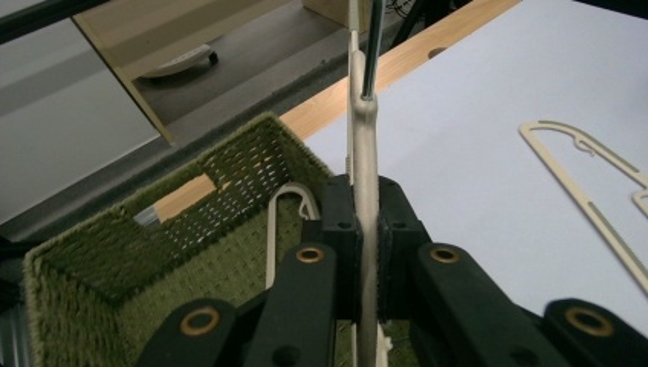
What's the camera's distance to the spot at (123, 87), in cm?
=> Approx. 121.0 cm.
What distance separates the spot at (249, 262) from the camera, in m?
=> Approx. 0.373 m.
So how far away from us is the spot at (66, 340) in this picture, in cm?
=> Approx. 26.1 cm.
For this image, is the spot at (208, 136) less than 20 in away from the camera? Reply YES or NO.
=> NO.
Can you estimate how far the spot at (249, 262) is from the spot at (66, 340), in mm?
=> Approx. 169 mm.
